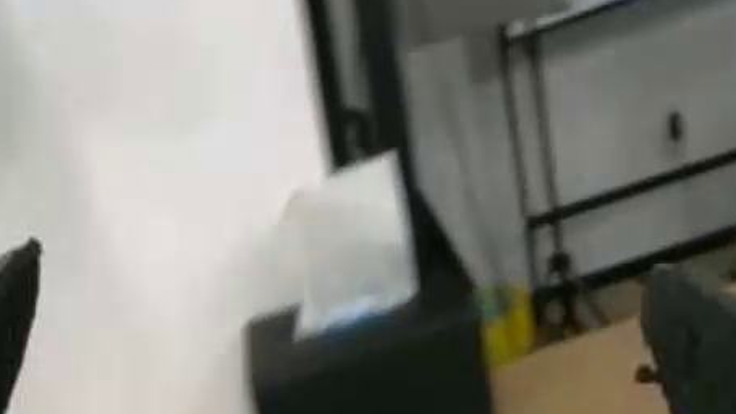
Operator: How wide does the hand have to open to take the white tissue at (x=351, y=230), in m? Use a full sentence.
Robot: In reality, the white tissue at (x=351, y=230) is 0.098m wide.
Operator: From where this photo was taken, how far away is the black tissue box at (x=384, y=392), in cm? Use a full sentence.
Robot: The distance from the camera to the black tissue box at (x=384, y=392) is 65.8cm.
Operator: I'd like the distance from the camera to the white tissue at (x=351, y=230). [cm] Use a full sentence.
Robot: In this image, the depth of the white tissue at (x=351, y=230) is roughly 67.7cm.
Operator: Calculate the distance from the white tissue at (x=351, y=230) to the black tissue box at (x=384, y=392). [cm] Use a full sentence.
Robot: The estimated distance from the black tissue box at (x=384, y=392) to the white tissue at (x=351, y=230) is 10.7cm.
